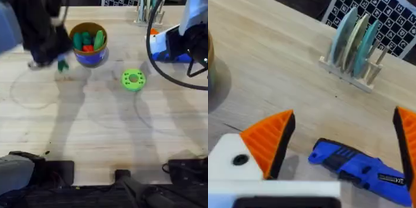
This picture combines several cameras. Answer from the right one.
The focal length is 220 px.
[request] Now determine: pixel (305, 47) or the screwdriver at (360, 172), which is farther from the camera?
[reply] Pixel (305, 47), it's more distant.
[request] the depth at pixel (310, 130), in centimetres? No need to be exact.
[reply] Approximately 38 centimetres.
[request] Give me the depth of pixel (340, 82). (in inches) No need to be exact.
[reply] Approximately 18 inches.
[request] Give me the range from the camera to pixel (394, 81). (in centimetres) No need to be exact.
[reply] The depth is 48 centimetres.
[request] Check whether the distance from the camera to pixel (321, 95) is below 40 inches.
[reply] yes
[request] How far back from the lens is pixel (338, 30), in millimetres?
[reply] Close to 376 millimetres.
